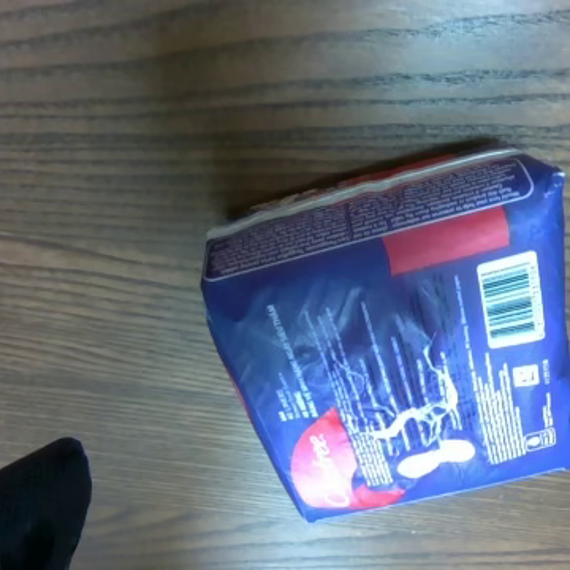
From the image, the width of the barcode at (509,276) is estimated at 0.018 m.
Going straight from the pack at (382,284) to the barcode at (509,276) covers 0.039 m.
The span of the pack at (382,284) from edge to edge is 0.114 m.
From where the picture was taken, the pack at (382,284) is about 0.160 m away.
